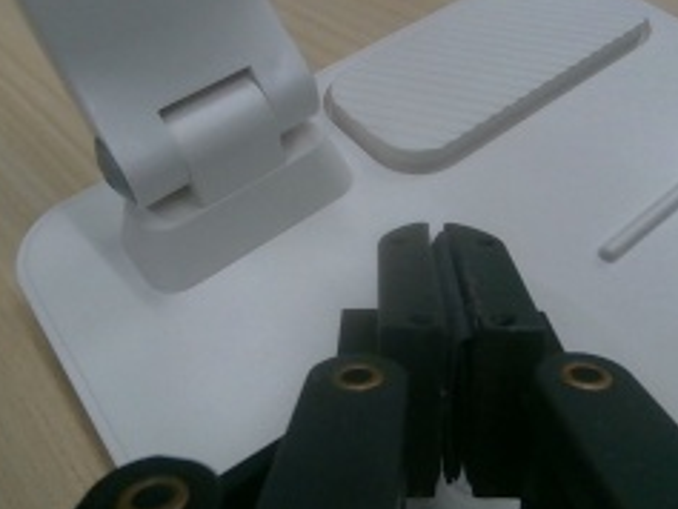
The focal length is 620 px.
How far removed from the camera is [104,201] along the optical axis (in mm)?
134

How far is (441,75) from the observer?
0.481ft

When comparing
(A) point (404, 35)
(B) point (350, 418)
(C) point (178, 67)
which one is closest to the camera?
(B) point (350, 418)

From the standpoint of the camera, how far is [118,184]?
0.355 feet

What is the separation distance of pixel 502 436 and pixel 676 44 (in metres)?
0.129

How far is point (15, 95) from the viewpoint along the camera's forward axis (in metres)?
0.192

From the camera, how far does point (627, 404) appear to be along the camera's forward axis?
0.062 meters

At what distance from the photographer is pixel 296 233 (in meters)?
0.127

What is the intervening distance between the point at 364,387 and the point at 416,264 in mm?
27

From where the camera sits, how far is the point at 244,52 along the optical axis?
0.108 m

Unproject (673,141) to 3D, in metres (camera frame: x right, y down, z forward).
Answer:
(0.076, -0.025, 0.135)

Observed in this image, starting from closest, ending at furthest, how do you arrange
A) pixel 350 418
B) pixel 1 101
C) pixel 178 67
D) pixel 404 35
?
pixel 350 418 → pixel 178 67 → pixel 404 35 → pixel 1 101

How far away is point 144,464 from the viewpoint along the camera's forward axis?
6.0 cm

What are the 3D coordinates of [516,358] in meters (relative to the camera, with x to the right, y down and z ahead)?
(0.021, 0.012, 0.072)

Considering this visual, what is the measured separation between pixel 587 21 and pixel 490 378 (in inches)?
4.76

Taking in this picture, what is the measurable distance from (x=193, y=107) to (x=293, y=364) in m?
0.048

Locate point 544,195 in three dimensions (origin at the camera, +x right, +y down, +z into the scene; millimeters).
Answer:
(44, -12, 129)

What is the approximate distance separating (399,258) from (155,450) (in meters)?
0.052

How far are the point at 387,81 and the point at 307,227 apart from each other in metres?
0.044

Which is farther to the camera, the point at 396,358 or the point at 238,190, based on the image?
the point at 238,190

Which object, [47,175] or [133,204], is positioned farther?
[47,175]

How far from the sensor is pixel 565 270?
0.386 ft

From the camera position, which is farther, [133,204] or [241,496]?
[133,204]
